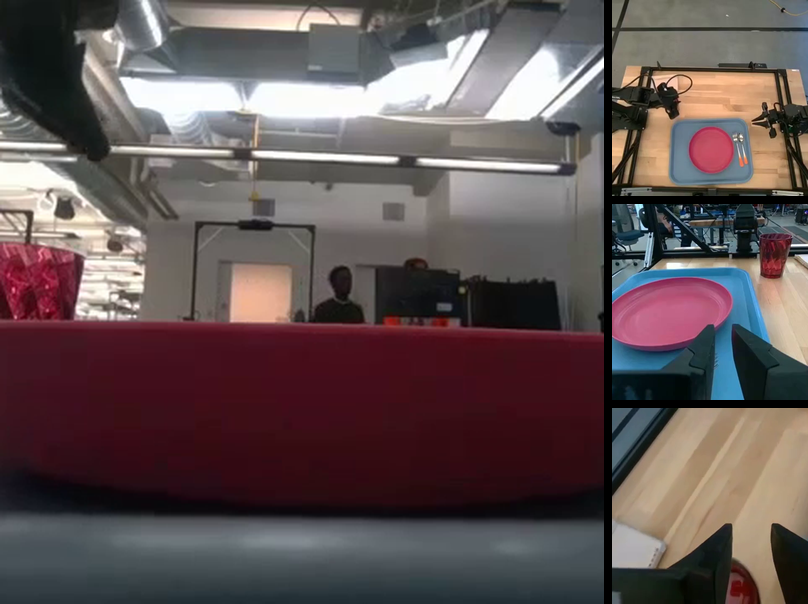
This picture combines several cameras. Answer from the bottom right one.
the small pale folded rectangle at [620, 548] left-right relation to gripper	left
the small pale folded rectangle at [620, 548] along-axis offset from the fingertips	17.7 cm
gripper-frame vertical shift to the small pale folded rectangle at [620, 548]	down by 13.2 cm
